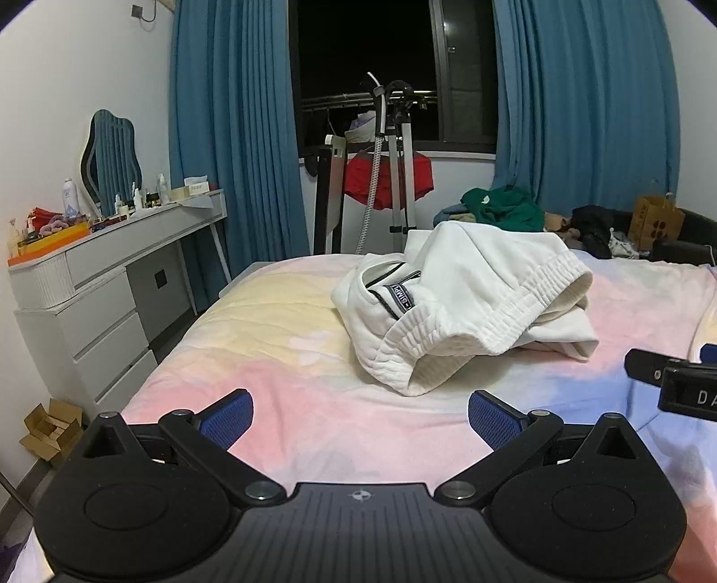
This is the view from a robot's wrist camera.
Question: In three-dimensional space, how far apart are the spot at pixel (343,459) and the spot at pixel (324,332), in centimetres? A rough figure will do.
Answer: Around 22 centimetres, point to point.

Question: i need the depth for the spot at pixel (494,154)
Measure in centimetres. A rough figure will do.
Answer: It's roughly 161 centimetres from the lens.

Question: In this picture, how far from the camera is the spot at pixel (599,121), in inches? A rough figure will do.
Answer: Depth: 51 inches.

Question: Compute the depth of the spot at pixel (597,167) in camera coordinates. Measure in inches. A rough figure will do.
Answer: It's about 57 inches away.

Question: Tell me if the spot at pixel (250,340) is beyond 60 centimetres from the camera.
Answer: No

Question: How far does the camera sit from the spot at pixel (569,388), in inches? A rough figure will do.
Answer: It's 13 inches away.

